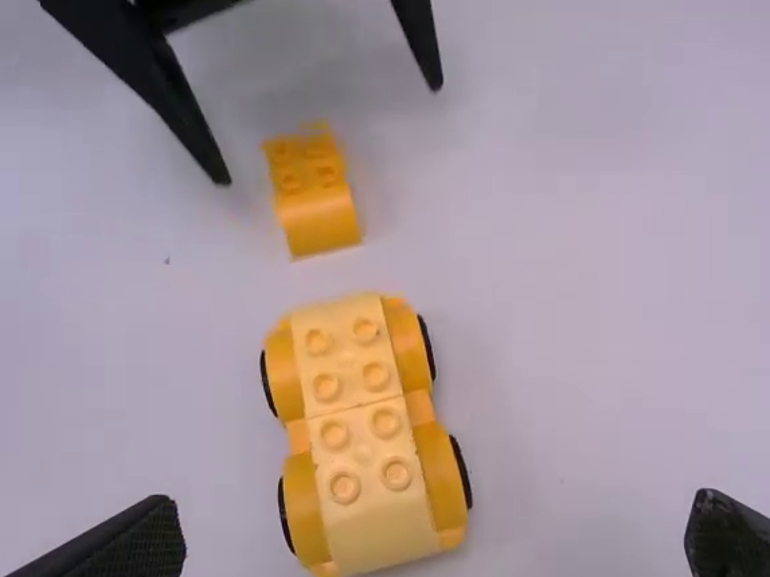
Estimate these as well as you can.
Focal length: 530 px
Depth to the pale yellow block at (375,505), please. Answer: 16 centimeters
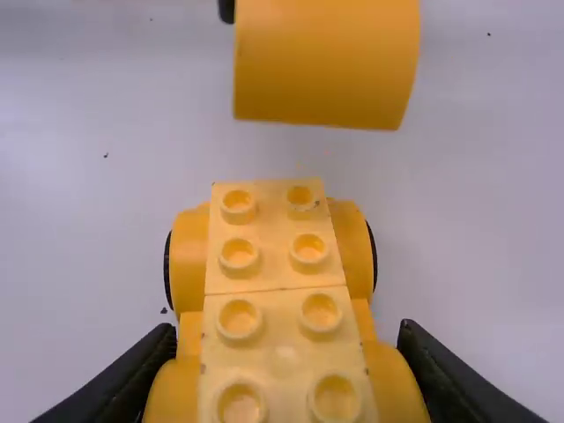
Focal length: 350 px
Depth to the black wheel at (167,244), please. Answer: 10 centimeters
